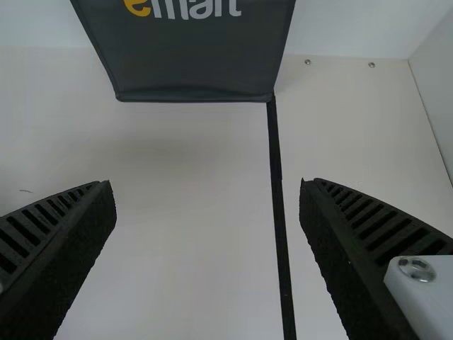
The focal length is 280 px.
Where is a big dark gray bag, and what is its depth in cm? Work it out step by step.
Location: (164, 49)
Opposite edges: (97, 51), (282, 51)
Size in the image = 282 - 97 = 185 px
True size ~ 28.4 cm
Distance = focal length * true size / size in the image = 280 * 28.4 / 185 = 43.0 cm
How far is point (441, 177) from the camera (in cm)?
49.2
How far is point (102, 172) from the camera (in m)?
0.462
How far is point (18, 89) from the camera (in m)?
0.525
